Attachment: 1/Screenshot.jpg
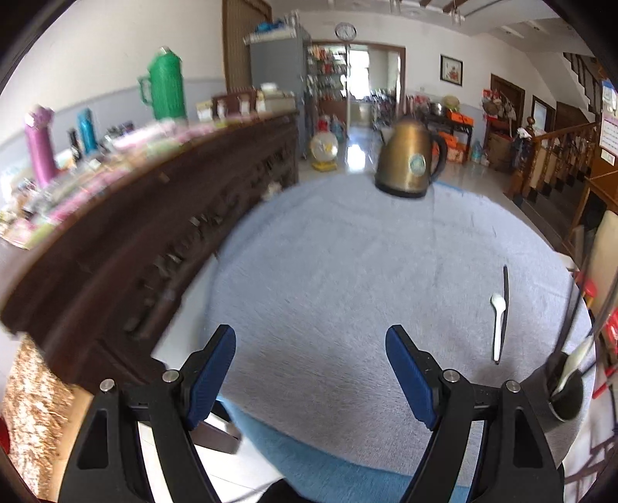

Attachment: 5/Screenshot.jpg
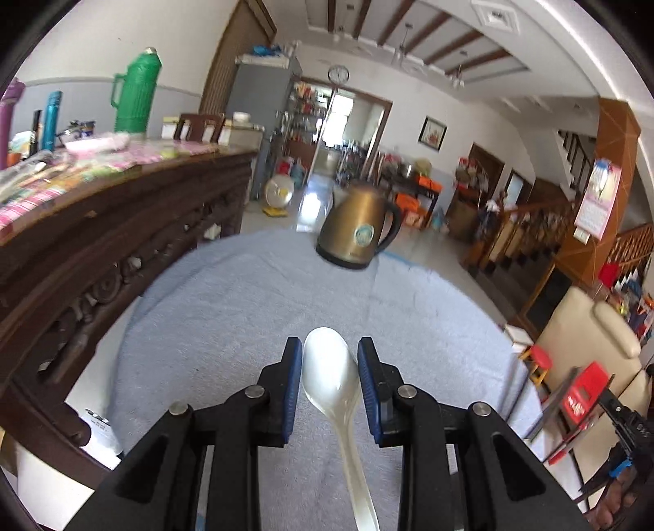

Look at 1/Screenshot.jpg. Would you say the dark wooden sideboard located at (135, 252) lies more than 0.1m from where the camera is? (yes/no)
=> yes
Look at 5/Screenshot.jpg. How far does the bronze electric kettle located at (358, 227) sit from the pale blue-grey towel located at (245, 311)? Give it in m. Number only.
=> 0.335
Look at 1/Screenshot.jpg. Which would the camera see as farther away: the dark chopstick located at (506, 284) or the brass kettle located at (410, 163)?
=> brass kettle
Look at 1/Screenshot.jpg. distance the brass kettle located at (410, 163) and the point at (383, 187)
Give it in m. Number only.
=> 0.105
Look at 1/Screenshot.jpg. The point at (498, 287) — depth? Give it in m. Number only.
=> 0.342
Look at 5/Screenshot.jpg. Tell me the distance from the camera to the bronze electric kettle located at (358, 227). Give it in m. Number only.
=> 0.594
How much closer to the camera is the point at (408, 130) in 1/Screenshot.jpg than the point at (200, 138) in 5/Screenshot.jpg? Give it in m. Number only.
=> 0.560
